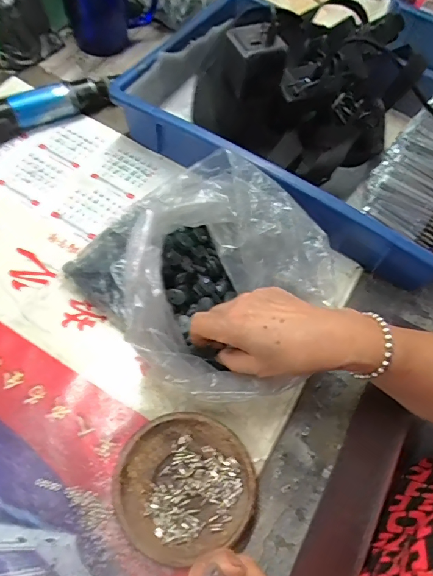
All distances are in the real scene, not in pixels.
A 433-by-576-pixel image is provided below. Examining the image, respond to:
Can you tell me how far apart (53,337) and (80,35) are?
0.449 meters

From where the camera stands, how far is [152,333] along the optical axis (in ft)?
1.159

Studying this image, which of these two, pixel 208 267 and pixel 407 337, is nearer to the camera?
pixel 407 337

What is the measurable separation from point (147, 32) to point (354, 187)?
405mm

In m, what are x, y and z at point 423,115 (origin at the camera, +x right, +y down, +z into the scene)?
(0.239, -0.200, 0.478)

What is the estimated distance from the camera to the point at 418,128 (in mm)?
480

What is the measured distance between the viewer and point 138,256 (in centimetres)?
34.8

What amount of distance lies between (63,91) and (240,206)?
0.293 meters

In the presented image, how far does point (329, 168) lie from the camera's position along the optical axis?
1.525ft

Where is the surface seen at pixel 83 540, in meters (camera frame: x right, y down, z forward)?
(-0.107, 0.204, 0.333)

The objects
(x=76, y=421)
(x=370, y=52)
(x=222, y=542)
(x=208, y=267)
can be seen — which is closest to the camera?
(x=222, y=542)

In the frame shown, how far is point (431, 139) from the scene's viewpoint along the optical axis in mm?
477

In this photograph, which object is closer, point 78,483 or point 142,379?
point 78,483

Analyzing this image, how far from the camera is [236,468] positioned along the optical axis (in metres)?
0.354

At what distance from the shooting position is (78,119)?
53.3 centimetres

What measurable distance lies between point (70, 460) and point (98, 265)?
17.8 cm

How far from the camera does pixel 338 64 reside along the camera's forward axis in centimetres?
49.8

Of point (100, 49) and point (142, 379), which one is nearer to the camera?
point (142, 379)

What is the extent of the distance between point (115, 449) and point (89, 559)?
0.083m

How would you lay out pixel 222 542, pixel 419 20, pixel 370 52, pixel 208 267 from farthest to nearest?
1. pixel 419 20
2. pixel 370 52
3. pixel 208 267
4. pixel 222 542

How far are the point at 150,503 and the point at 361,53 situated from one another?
522 mm

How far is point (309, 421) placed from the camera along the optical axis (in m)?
0.387

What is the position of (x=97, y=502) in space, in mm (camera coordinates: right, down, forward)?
(-100, 179, 345)
